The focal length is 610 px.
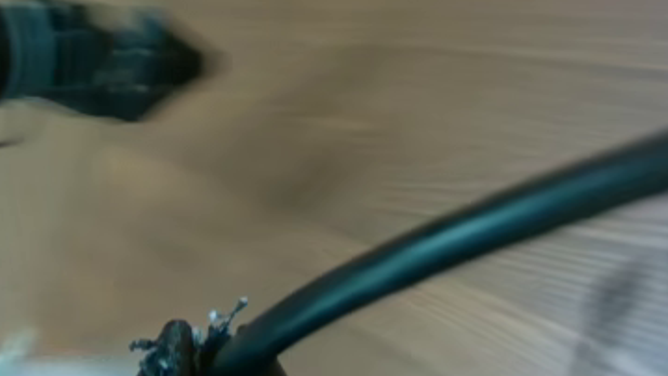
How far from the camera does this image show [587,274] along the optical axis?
498 mm

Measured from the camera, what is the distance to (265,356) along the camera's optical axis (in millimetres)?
80

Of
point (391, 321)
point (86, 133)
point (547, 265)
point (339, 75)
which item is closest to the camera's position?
point (547, 265)

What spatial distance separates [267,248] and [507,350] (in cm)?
26.6

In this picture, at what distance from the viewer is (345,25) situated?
698 millimetres

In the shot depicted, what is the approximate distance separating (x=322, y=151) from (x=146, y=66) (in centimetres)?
34.6

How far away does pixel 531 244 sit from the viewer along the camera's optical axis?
0.52 metres

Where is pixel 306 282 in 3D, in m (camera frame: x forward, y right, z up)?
(0.631, -0.031, -0.095)

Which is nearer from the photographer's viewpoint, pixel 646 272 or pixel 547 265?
pixel 646 272

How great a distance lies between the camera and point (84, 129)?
896 millimetres

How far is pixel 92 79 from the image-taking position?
0.33 meters

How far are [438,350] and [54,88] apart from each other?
1.241 ft

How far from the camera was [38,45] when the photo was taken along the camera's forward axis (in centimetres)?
31.0

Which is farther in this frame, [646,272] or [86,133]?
[86,133]

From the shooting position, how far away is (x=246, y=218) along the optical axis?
70.0 cm

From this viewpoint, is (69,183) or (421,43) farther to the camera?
(69,183)

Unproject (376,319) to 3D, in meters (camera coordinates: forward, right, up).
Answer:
(0.578, 0.036, -0.118)

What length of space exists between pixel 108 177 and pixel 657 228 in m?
0.69

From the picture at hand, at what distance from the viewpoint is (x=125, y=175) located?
0.85 meters

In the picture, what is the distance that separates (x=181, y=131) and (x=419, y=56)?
35.1 centimetres

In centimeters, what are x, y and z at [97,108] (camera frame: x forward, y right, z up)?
(33.3, -13.8, 4.6)

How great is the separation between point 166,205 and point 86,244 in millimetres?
175

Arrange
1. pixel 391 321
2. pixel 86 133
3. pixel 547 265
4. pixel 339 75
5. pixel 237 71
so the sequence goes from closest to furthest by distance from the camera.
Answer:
pixel 547 265
pixel 391 321
pixel 339 75
pixel 237 71
pixel 86 133
